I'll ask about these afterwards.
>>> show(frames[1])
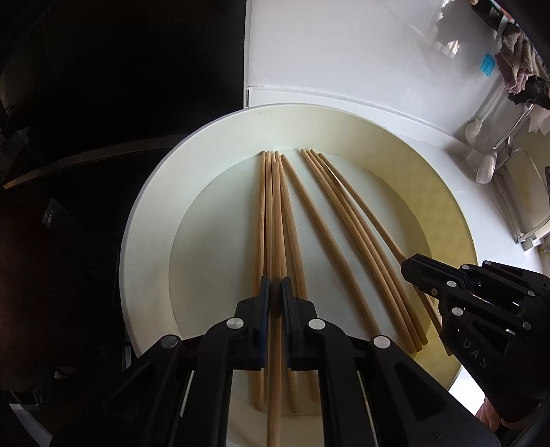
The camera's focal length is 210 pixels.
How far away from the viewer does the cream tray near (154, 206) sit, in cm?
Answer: 13.3 cm
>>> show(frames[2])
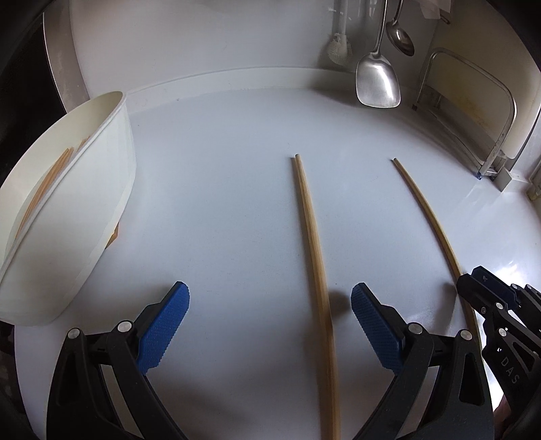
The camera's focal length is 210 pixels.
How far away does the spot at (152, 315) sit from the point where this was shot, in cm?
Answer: 7.4 cm
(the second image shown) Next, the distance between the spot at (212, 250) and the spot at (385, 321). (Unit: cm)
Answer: 10.9 cm
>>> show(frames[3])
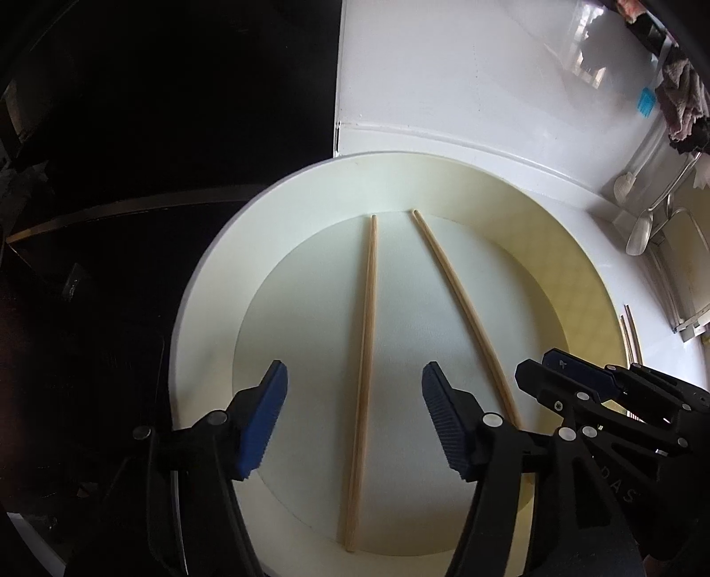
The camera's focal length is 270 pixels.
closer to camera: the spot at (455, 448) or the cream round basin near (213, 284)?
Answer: The spot at (455, 448)
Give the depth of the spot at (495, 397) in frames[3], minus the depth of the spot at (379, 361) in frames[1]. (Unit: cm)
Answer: 10.2 cm
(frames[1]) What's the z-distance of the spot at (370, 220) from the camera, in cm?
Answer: 19.1 cm
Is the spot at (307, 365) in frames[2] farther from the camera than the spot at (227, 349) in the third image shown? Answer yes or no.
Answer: No
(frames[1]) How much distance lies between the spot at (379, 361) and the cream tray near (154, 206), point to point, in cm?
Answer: 15.7 cm
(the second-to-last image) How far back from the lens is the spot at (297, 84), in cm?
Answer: 30.0 cm
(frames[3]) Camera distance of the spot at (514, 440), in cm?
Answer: 6.1 cm
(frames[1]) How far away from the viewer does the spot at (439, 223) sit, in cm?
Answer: 17.4 cm
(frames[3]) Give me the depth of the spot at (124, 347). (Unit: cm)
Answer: 16.8 cm
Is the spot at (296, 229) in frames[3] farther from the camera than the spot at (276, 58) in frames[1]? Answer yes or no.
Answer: No
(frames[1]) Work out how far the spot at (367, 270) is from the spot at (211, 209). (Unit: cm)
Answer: 14.7 cm
